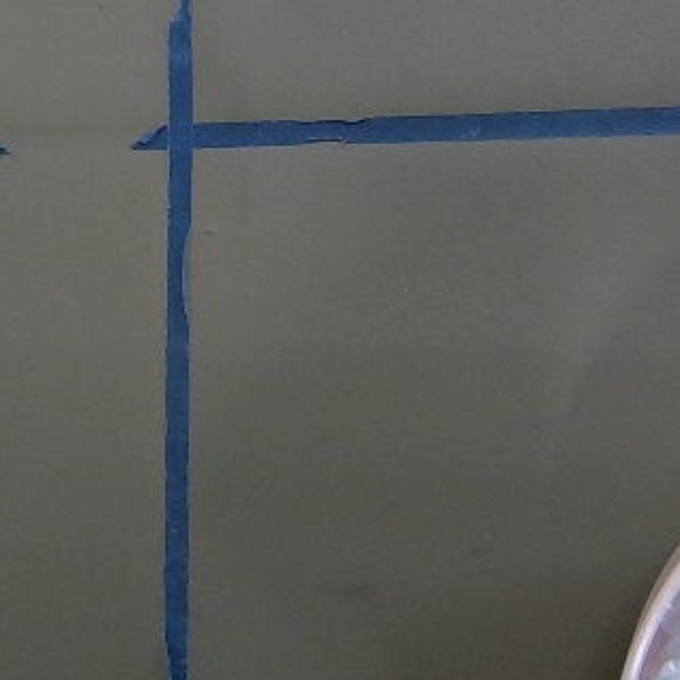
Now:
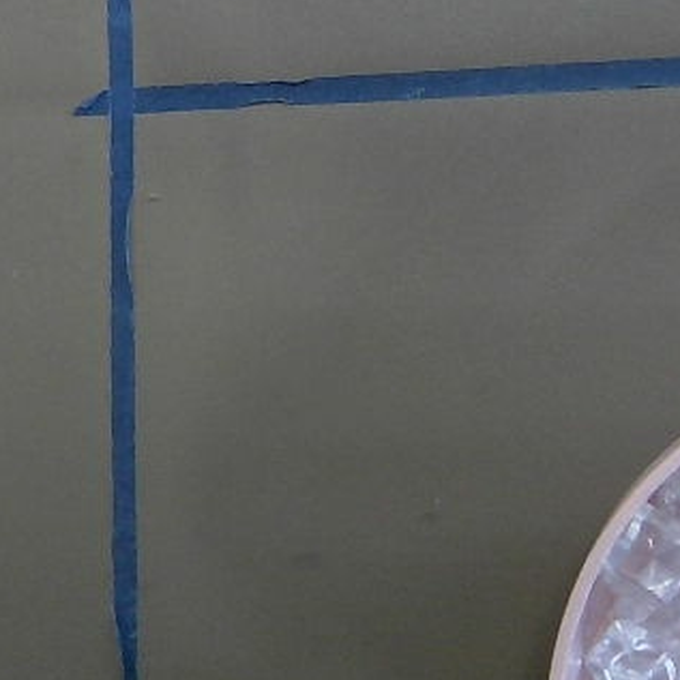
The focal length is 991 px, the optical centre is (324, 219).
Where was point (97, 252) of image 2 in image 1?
[154, 283]
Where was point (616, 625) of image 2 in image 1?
[669, 665]
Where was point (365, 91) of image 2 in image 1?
[421, 131]
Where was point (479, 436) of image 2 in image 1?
[529, 473]
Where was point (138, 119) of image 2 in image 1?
[196, 154]
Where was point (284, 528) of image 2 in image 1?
[334, 560]
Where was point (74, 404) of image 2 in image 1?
[128, 433]
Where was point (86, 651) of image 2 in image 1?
[136, 676]
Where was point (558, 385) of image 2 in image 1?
[609, 424]
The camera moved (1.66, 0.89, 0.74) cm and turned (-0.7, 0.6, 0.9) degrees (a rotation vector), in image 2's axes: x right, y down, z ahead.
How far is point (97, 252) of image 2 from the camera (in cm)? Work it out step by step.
Match in image 1: (154, 283)
Lens distortion: small
With the camera's turn undone = (154, 283) rotated by (0.7, -0.6, -0.9) degrees = (144, 274)
Parallax in x = 144 - 97 = 47 px
Pixels from centre = 144 - 324 = -180 px
Depth = (focal length * move right - pixels from centre * move ahead) / parallax = (991 * 1.66 - (-180) * 0.74) / 47 = (1645.06 - (-133.2)) / 47 = 1778.26 / 47 = 37.8 cm
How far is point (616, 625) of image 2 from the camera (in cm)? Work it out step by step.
Match in image 1: (669, 665)
Lens distortion: small
With the camera's turn undone = (669, 665) rotated by (0.7, -0.6, -0.9) degrees = (662, 644)
Parallax in x = 662 - 616 = 46 px
Pixels from centre = 662 - 324 = 338 px
Depth = (focal length * move right - pixels from centre * move ahead) / parallax = (991 * 1.66 - 338 * 0.74) / 46 = (1645.06 - 250.12) / 46 = 1394.94 / 46 = 30.3 cm
